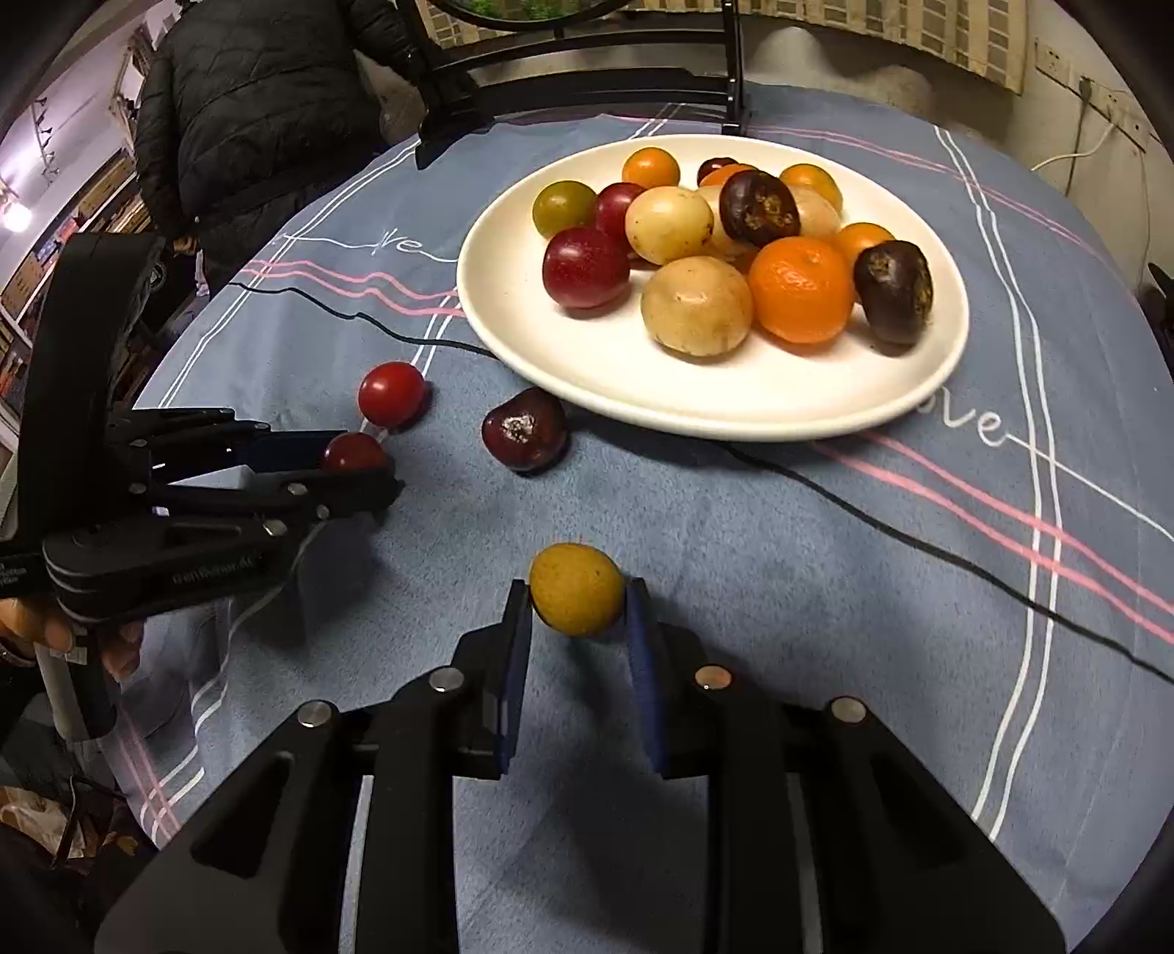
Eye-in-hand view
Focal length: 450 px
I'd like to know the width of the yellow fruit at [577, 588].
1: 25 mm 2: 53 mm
1
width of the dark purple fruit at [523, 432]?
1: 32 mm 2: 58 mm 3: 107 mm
1
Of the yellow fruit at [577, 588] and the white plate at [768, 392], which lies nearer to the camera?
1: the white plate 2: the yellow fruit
2
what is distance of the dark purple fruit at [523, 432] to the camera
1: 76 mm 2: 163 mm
2
